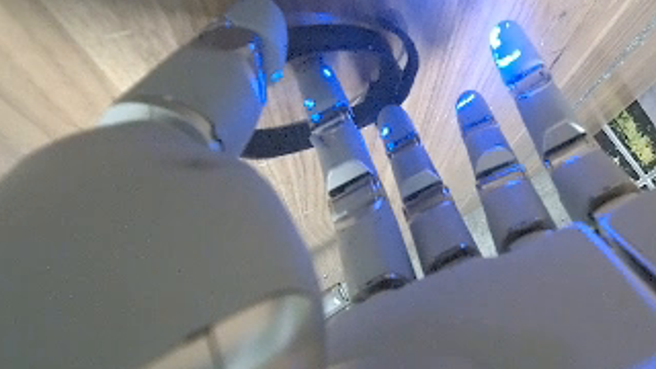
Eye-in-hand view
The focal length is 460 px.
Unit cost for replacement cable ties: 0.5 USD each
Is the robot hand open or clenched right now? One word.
Open

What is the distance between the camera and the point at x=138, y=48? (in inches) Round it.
5

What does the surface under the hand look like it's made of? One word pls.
Wood

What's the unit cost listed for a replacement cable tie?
The listed unit cost is 0.5 USD each.

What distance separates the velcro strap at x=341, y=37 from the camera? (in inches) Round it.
6

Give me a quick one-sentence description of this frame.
A grey robotic hand with blue light on its fingertips is reaching over a wood-grain surface, with a black band-like loop by the thumb and index finger.

